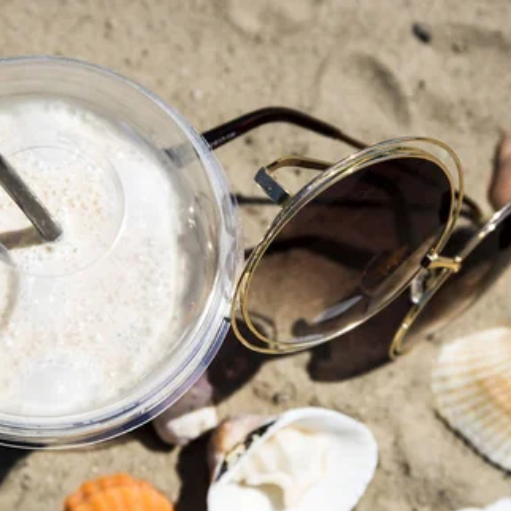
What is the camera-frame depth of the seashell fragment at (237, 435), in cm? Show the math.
Edges: (210, 478), (273, 415)
Actual size across the line of sight ≈ 2.7 cm
Size in pixels = √((273 − 210)² + (478 − 415)²) = 89 px
Focal length ≈ 1310 px
Depth = focal length × actual size / size in pixels = 1310 × 2.7 / 89 = 39.7 cm
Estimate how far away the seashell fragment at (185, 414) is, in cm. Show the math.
Edges: (159, 438), (213, 388)
Actual size across the line of sight ≈ 2.2 cm
Size in pixels = √((213 − 159)² + (438 − 388)²) = 74 px
Depth = focal length × actual size / size in pixels = 1310 × 2.2 / 74 = 38.9 cm
